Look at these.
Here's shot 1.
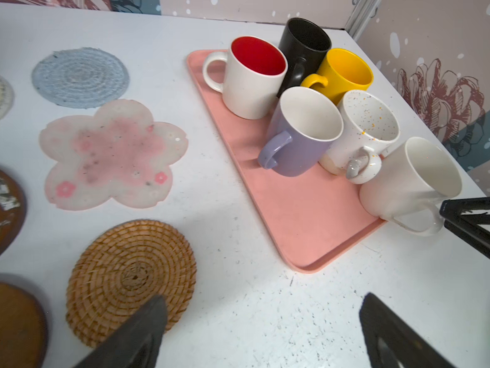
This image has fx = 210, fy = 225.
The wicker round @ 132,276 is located 16.5 centimeters from the end effector's fingertips.
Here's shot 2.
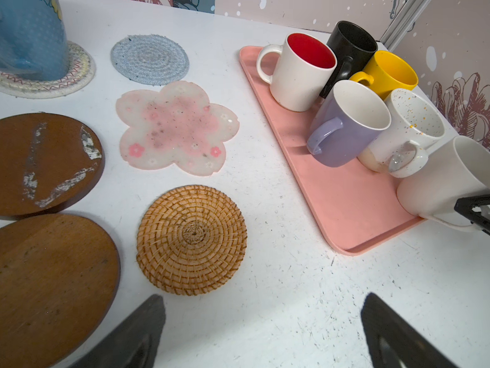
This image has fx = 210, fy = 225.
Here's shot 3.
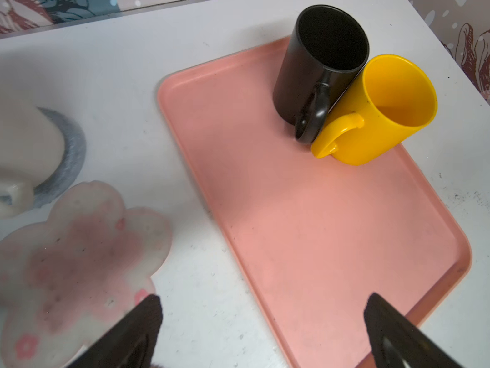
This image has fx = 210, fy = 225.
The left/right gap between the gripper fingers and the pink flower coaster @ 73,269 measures 17.5 centimeters left.
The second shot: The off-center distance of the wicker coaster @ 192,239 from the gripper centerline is 6.8 centimeters left.
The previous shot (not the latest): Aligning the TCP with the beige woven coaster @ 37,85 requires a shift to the left.
